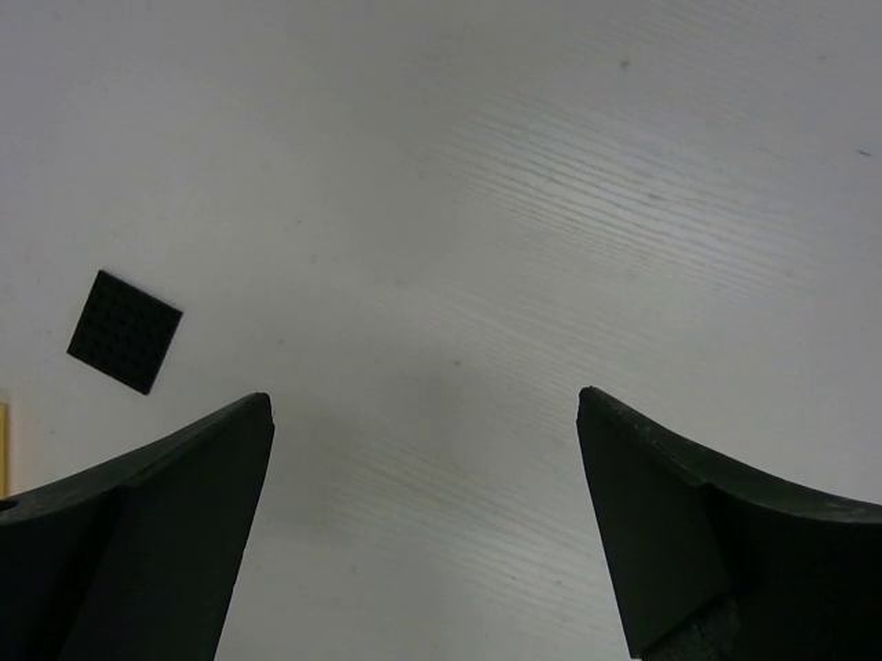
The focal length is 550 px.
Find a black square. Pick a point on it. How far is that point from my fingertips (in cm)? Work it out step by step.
Where the fingertips would meet: at (424, 404), depth ≈ 14.9 cm
Black square: at (124, 333), depth ≈ 27.4 cm
Ahead = object depth - fingertip depth = 27.4 - 14.9 = 12.5 cm
Right of the fingertips ≈ -15.6 cm
Down from the fingertips ≈ -1.9 cm
Distance = sqrt(ahead^2 + right^2 + down^2) = sqrt(12.5^2 + (-15.6)^2 + (-1.9)^2) = 20.1 cm
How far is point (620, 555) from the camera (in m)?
0.114
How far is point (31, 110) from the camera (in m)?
0.266
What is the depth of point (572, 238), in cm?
24.8
